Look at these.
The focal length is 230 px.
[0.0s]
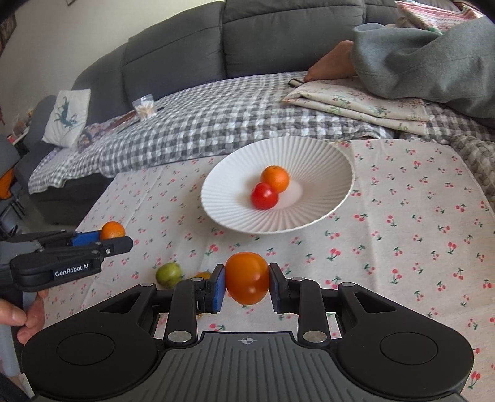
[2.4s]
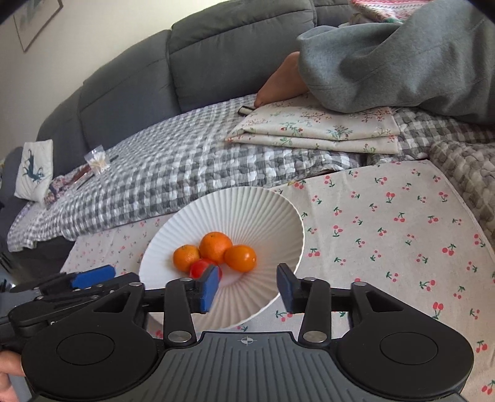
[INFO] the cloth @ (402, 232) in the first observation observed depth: 23.7 cm
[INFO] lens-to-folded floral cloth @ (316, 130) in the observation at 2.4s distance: 34.9 cm
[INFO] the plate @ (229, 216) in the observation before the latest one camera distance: 29.1 cm
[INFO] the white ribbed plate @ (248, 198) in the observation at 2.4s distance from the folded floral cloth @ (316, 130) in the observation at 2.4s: 16.3 cm
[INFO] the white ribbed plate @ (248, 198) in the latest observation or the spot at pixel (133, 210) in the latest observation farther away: the spot at pixel (133, 210) in the latest observation
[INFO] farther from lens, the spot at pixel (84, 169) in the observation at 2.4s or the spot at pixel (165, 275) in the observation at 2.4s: the spot at pixel (84, 169) in the observation at 2.4s
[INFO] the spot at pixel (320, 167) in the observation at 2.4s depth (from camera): 32.0 cm
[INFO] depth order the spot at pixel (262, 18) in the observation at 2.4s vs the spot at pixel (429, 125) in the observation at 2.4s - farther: the spot at pixel (262, 18) in the observation at 2.4s
